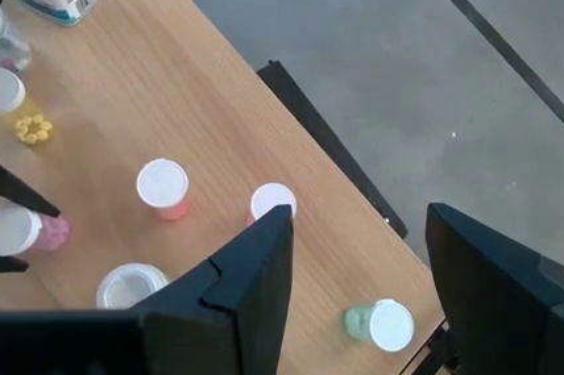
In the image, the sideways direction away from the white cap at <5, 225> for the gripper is right.
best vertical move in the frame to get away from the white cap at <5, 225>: up
